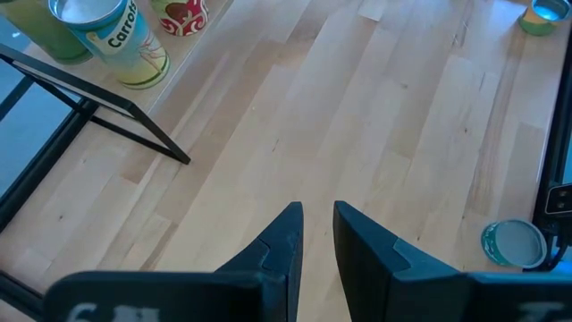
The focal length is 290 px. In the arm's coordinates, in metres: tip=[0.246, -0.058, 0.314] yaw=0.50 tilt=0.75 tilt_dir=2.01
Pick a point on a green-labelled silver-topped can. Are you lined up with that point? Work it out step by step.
Green-labelled silver-topped can: pixel (60, 43)
Where the gripper would land if lowered vertically: (283, 265)
Gap right in the picture ≈ -0.260 m
Gap up in the picture ≈ 0.224 m
Picture right, in the arm's axes = (cos(yaw), sin(yaw)) = (cos(0.50), sin(0.50)) = (0.878, 0.479)
Picture up, in the arm's axes = (-sin(yaw), cos(yaw)) = (-0.479, 0.878)
Move = gap right · picture right + gap up · picture up = -0.260 · (0.878, 0.479) + 0.224 · (-0.479, 0.878) = (-0.336, 0.072) m
Goal = tip + move = (0.246, -0.058) + (-0.336, 0.072) = (-0.090, 0.014) m
Distance to move = √((-0.336)² + 0.072²) = 0.344 m
Lined up (within 0.02 m)? 0.344 ≥ 0.02, so no
